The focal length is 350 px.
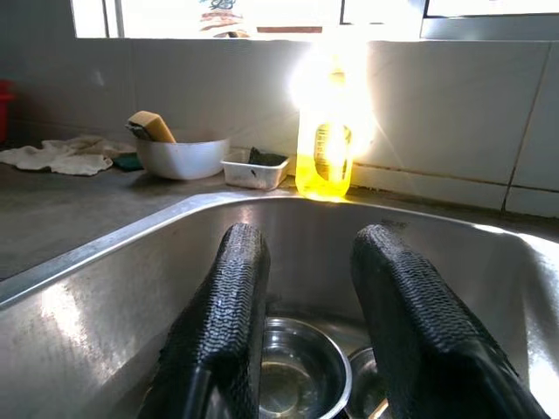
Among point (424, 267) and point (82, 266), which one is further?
point (82, 266)

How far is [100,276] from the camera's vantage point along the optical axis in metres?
0.290

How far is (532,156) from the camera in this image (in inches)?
16.25

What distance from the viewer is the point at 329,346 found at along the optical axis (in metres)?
0.430

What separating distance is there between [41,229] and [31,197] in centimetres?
10.8

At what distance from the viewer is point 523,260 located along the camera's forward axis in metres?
0.370

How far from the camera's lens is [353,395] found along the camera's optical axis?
1.262 ft

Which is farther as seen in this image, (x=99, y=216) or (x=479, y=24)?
(x=479, y=24)

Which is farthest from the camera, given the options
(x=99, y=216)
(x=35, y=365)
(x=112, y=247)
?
(x=99, y=216)

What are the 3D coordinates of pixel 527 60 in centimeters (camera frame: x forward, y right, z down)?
(39.0, 26.7, -15.9)

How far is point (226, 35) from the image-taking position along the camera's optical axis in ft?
2.579

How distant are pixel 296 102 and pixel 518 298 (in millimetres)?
359

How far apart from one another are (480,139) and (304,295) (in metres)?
0.296

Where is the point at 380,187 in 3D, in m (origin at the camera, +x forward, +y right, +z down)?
(0.491, 0.135, -0.025)

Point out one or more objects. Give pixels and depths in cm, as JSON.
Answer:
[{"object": "back bowl", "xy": [297, 367], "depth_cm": 42.1}, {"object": "yellow soap bottle", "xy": [325, 157], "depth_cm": 43.6}]

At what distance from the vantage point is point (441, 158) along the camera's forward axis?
45.2cm

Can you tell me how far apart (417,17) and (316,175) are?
255mm

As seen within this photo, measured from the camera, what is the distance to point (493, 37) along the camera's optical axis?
44.1cm
